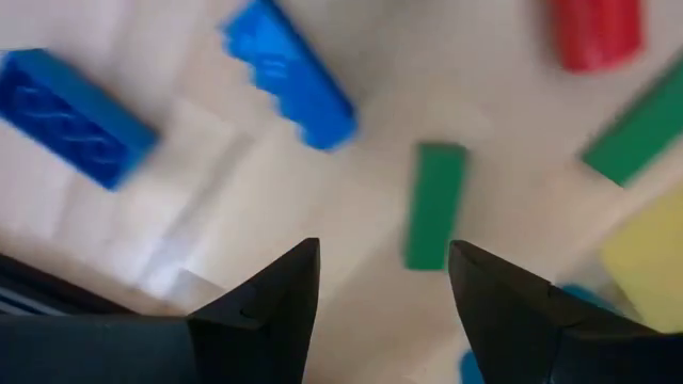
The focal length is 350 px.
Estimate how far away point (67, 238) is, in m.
0.22
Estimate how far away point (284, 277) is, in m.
0.07
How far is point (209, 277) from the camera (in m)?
0.23
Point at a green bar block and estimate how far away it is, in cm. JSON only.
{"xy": [434, 205], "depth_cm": 18.5}
